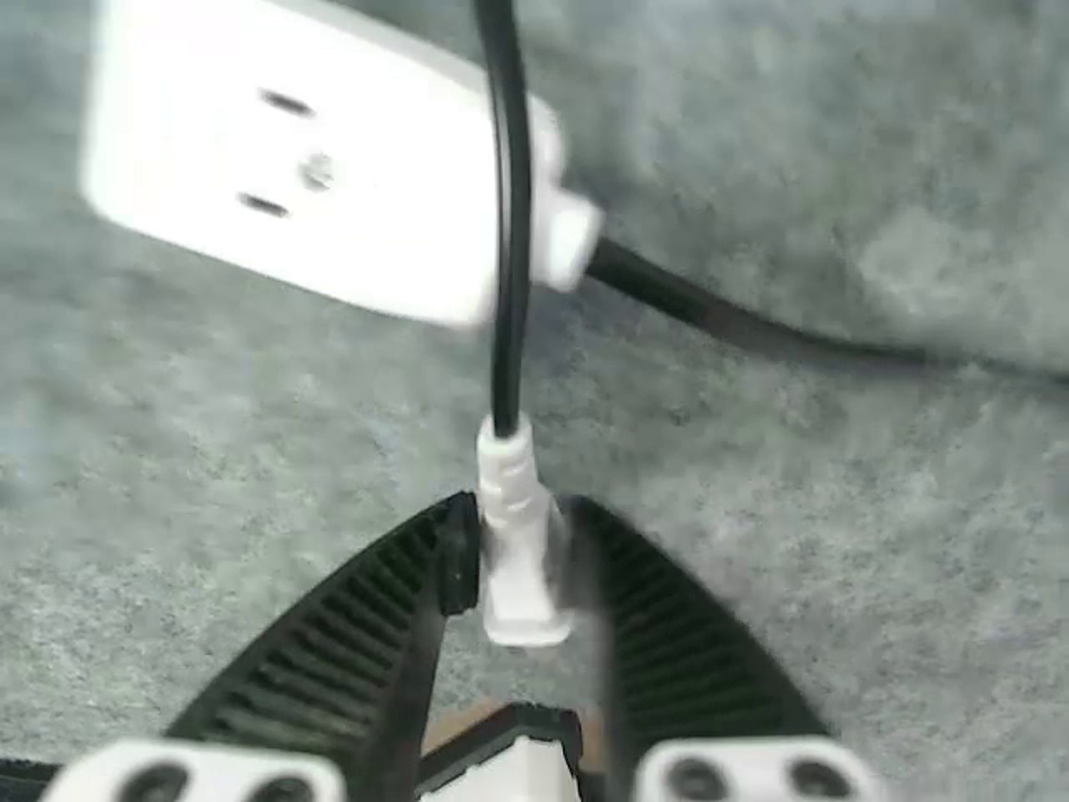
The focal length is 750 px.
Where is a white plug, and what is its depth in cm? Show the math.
Pixel: (291, 141)
Edges: (90, 106), (494, 183)
Apparent span = √((494 - 90)² + (183 - 106)²) = 411 px
True span ≈ 4.4 cm
Depth = focal length · true span / apparent span = 750 · 4.4 / 411 = 8.0 cm
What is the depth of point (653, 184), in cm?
10.5
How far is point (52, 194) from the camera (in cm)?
10.5
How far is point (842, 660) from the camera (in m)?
0.156
